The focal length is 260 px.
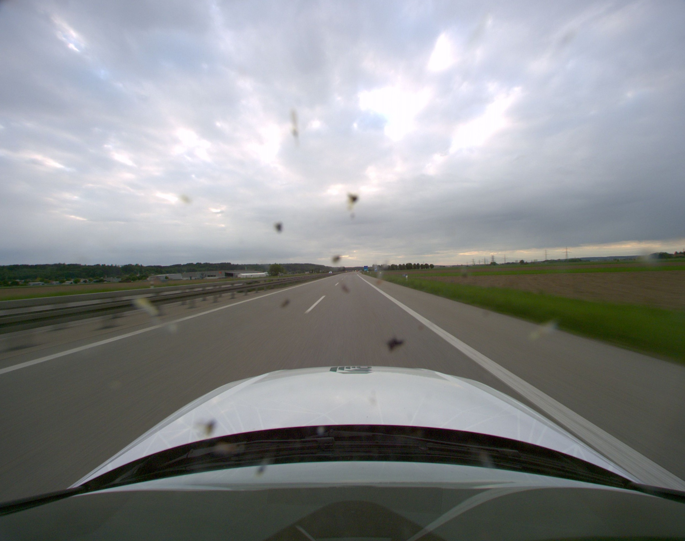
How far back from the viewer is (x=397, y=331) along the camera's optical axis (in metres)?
6.26

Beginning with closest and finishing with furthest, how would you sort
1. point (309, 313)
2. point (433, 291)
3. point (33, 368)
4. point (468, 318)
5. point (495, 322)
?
point (33, 368), point (495, 322), point (468, 318), point (309, 313), point (433, 291)

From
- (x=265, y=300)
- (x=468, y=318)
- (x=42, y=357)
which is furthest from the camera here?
(x=265, y=300)

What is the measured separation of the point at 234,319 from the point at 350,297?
7351mm

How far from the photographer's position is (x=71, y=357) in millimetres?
4549

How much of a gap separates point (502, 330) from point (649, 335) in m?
2.44

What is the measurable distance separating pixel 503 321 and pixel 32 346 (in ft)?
37.1

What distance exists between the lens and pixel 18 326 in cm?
529

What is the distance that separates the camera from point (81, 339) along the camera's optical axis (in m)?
5.84

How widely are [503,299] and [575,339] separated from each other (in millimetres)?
4487

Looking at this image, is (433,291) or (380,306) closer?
(380,306)

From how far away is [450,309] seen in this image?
940 centimetres

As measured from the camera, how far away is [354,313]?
899 cm

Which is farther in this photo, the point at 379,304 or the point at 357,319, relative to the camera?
the point at 379,304

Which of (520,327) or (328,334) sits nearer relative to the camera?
(328,334)

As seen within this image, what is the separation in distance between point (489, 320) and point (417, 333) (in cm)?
280

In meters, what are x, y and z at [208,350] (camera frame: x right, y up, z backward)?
(-2.66, -1.54, -4.91)

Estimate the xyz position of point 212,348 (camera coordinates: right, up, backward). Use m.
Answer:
(-2.65, -1.54, -5.04)

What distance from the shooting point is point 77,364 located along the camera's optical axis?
423cm

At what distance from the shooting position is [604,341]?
207 inches

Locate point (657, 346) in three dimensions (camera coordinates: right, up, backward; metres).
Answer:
(5.64, -1.39, -4.66)

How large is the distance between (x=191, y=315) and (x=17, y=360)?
174 inches

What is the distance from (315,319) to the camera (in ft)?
26.1
